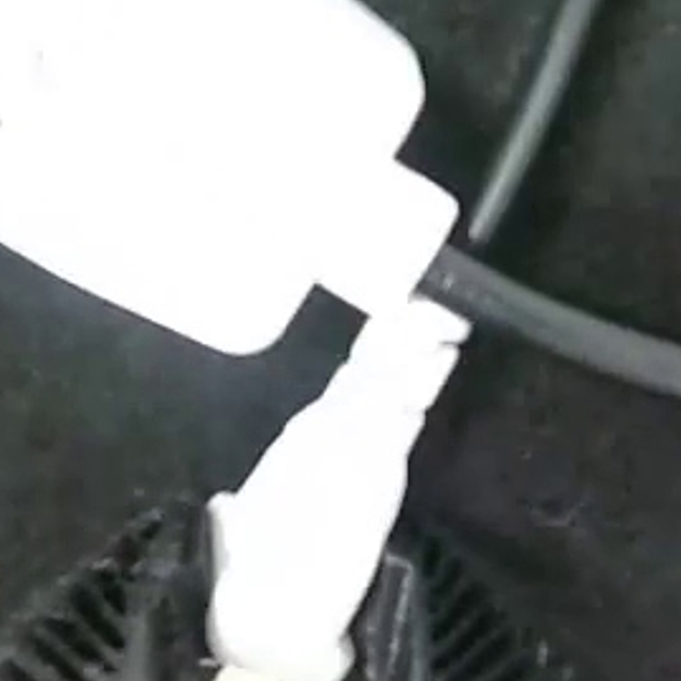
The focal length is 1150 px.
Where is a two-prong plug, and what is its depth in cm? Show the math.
Pixel: (320, 510)
Edges: (234, 494), (382, 546)
Size in the image = sqrt((382 - 234)**2 + (546 - 494)**2) = 157 px
Real size ~ 1.6 cm
Depth = focal length * real size / size in the image = 1150 * 1.6 / 157 = 11.7 cm
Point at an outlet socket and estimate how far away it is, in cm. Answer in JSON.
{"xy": [67, 87], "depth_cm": 8.8}
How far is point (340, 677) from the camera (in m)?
0.118
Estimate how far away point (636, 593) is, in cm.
12.2
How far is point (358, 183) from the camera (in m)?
0.094
